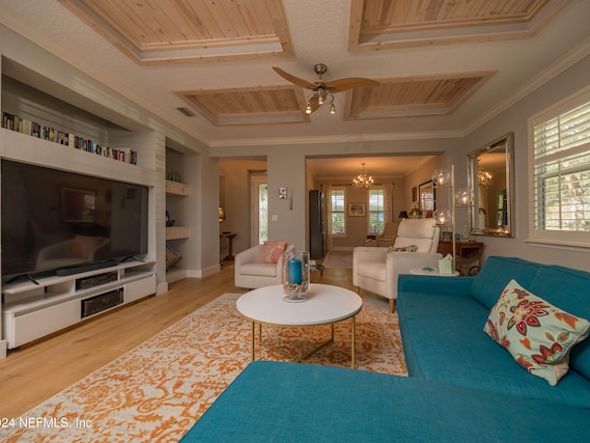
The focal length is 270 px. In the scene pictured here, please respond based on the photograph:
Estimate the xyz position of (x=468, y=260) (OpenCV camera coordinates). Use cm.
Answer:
(264, 60, 391)

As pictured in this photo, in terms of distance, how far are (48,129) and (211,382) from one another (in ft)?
8.53

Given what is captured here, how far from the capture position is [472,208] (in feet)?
13.0

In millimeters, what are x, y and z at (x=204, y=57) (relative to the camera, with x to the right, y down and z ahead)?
(-814, -1498, 2489)

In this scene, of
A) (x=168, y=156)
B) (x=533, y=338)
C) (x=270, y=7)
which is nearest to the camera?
(x=533, y=338)

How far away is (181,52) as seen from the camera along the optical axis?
254 centimetres

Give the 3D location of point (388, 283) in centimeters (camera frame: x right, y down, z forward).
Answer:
(100, 66, 277)

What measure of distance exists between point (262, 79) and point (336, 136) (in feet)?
6.64

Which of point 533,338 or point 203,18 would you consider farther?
point 203,18

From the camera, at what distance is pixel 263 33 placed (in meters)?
2.28

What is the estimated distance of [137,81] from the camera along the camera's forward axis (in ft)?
9.81

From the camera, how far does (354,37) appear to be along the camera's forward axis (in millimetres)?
2126

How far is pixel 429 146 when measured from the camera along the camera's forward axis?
437 cm

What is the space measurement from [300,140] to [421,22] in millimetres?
2816

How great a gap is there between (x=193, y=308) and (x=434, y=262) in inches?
107

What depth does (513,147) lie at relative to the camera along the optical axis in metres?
3.01

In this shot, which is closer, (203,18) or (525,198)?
(203,18)

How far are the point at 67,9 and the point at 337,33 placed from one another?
1.98 m

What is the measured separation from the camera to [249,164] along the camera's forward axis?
697cm

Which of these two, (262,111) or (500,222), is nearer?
(500,222)

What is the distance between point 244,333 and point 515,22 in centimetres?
337

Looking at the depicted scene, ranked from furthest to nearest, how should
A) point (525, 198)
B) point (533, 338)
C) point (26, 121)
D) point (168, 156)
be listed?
1. point (168, 156)
2. point (525, 198)
3. point (26, 121)
4. point (533, 338)

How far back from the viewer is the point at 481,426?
0.68 meters
